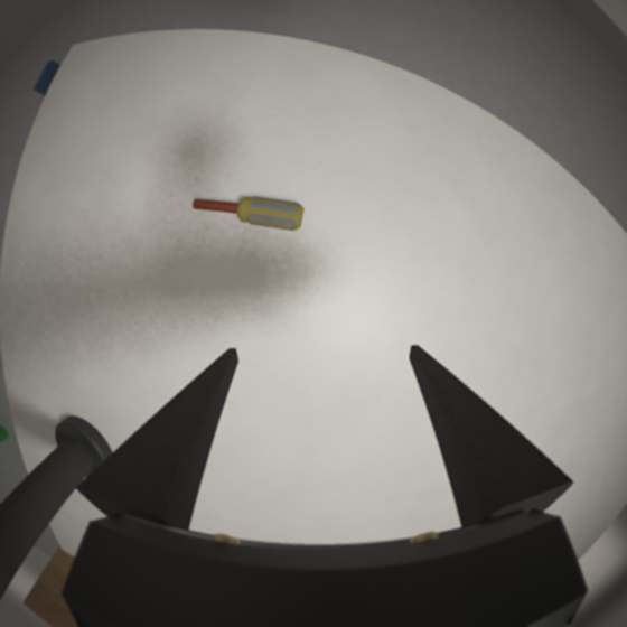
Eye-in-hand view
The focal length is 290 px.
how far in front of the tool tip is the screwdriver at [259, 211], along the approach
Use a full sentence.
Counting only the direction the gripper points, the screwdriver at [259, 211] is ahead of the jaw tips by 11.7 centimetres.
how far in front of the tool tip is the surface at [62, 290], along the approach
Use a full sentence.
Counting only the direction the gripper points, the surface at [62, 290] is ahead of the jaw tips by 10.6 centimetres.
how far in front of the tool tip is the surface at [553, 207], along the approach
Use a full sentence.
Counting only the direction the gripper points, the surface at [553, 207] is ahead of the jaw tips by 16.9 centimetres.
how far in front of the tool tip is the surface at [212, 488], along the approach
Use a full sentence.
Counting only the direction the gripper points, the surface at [212, 488] is ahead of the jaw tips by 4.8 centimetres.
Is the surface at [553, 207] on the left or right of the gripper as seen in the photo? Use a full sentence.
In the photo, the surface at [553, 207] is found to the right of the gripper.
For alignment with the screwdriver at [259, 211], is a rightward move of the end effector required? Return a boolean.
false
